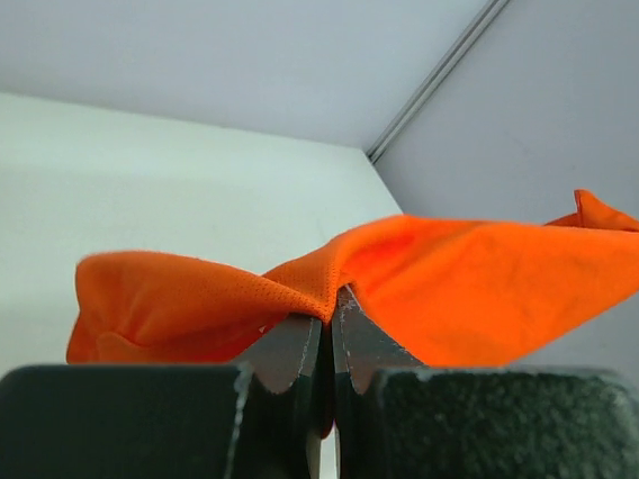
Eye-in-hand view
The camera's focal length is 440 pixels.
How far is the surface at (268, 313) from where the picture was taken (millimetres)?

125mm

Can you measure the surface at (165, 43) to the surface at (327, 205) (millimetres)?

406mm

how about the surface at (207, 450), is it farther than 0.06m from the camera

nope

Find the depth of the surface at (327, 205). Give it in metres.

0.895m

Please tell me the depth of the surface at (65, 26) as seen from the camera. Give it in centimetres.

63.4cm

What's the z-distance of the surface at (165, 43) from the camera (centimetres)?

71.6cm

